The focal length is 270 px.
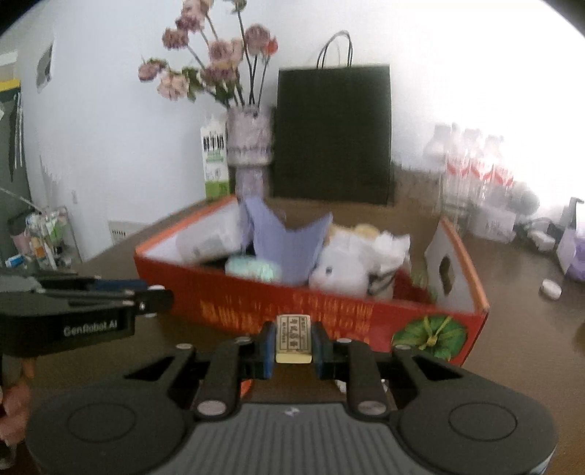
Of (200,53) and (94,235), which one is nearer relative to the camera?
(200,53)

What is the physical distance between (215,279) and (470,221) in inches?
20.10

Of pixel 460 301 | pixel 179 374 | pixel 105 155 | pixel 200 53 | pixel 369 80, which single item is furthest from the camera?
pixel 105 155

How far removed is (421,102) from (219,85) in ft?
1.607

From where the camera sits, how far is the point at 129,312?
11.8 centimetres

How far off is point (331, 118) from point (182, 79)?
1.175 ft

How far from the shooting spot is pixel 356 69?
1.444 feet

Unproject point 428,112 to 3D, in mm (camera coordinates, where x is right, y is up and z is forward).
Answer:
(318, 356, 510)

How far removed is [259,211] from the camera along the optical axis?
322mm

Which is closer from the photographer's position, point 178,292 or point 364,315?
point 364,315

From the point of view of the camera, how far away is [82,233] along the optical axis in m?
1.296

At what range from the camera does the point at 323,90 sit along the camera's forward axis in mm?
489

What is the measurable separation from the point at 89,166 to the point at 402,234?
1433 mm

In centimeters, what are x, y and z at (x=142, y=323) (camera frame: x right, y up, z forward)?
(-16.8, -6.7, 26.5)

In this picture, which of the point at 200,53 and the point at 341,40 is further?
the point at 200,53

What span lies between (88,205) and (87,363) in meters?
1.374

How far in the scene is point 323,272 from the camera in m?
0.269

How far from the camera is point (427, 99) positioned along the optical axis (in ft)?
1.627

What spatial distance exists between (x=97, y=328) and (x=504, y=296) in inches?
16.80

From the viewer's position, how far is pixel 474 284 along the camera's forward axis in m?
0.191

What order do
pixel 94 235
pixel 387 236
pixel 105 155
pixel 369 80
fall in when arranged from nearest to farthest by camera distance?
pixel 387 236
pixel 369 80
pixel 105 155
pixel 94 235

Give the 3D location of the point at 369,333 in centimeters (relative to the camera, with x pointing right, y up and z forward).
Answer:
(5.7, -5.2, 19.4)

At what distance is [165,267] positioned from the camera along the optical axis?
0.235 metres
